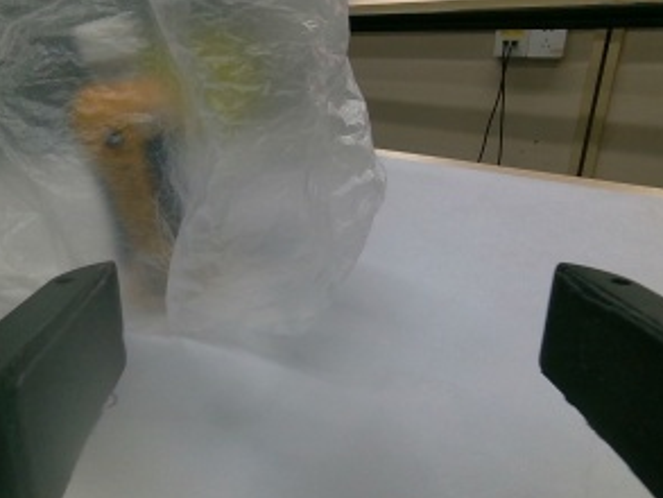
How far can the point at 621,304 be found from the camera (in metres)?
0.082

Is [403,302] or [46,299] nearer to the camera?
[46,299]

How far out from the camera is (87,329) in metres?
0.078

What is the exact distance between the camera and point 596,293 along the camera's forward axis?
86mm

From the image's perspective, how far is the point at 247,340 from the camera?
27.5 centimetres

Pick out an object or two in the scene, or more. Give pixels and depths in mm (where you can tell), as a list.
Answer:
- bag [261, 186]
- orange bottle [130, 175]: 257 mm

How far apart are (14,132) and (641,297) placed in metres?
0.301

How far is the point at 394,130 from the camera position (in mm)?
1666

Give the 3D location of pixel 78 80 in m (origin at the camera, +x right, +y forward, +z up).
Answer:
(-0.132, 0.245, 0.088)

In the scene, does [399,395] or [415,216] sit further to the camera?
[415,216]

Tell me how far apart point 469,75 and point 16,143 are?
4.692ft

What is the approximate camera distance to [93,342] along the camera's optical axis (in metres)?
0.081

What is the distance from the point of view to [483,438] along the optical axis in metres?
0.213

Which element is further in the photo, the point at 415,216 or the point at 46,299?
the point at 415,216

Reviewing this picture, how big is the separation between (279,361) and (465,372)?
0.093 meters

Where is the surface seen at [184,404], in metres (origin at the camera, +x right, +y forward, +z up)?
(-0.072, 0.234, -0.076)

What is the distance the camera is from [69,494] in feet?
0.627

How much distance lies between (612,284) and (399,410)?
0.509ft
